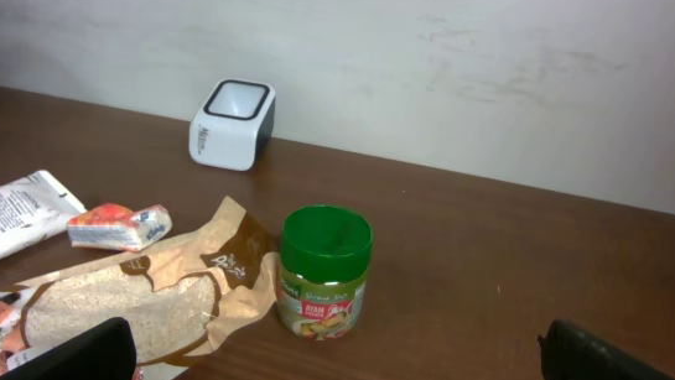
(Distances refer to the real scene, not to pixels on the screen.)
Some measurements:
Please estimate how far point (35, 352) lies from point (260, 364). 5.6in.
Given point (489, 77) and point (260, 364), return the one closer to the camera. Point (260, 364).
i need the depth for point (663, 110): 21.0in.
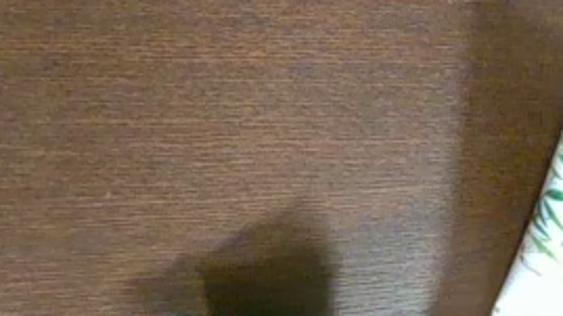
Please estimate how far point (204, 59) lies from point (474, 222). 4.9in.
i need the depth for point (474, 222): 10.8in.
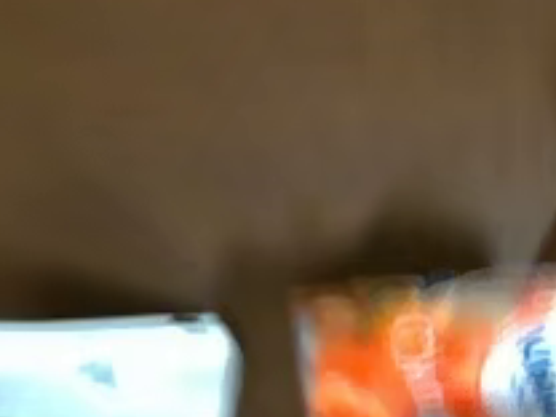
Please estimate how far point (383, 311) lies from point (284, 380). 1.4in.
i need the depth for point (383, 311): 8.3in.
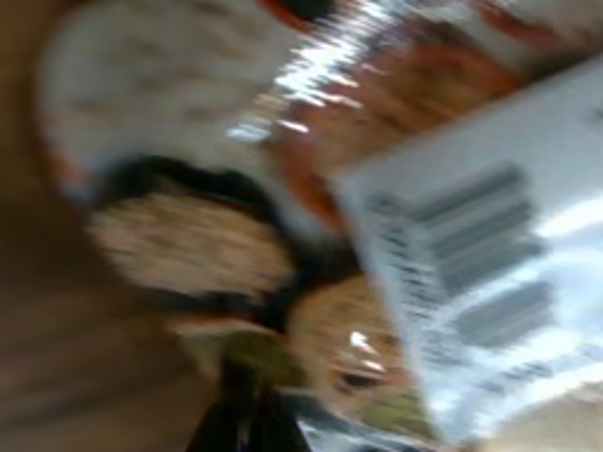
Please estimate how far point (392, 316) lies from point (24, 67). 1.8in.
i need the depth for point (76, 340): 3.5in.
